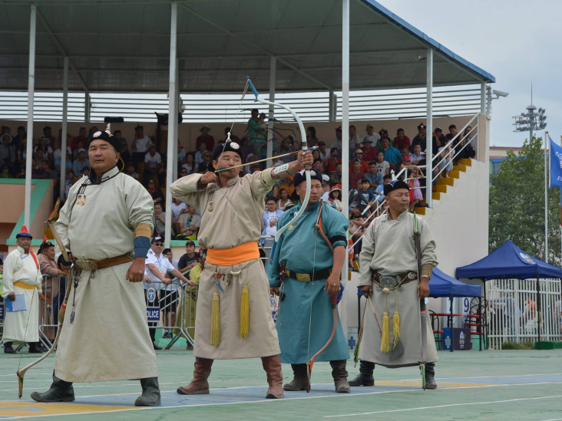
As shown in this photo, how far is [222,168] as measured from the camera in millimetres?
6892

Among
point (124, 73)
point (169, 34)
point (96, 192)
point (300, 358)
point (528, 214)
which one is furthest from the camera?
point (528, 214)

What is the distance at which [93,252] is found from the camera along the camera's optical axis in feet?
20.0

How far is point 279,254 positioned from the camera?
7867 millimetres

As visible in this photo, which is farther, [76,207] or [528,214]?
[528,214]

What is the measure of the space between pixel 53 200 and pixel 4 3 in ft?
18.4

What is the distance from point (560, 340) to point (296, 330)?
17901 millimetres

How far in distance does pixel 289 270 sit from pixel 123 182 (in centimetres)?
203

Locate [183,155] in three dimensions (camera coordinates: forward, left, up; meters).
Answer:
(23.36, 2.66, 1.50)

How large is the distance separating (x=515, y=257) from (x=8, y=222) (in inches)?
507

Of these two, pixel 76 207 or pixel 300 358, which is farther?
pixel 300 358

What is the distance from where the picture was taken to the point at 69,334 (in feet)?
19.8

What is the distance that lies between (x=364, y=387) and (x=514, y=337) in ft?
48.4

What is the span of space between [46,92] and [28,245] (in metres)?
13.9

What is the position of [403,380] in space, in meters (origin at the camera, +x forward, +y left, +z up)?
(8.86, -1.26, -1.75)

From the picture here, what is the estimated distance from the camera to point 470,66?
73.7 ft

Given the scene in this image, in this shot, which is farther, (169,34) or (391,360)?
(169,34)

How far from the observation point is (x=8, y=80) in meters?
25.8

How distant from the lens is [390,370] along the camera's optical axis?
35.7 feet

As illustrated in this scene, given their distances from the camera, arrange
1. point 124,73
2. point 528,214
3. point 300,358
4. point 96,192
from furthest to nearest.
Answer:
1. point 528,214
2. point 124,73
3. point 300,358
4. point 96,192

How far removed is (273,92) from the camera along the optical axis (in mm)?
22577

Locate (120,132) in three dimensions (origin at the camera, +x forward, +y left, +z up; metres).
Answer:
(24.59, 4.58, 2.24)

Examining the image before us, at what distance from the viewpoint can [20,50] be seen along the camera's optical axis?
22.9 meters
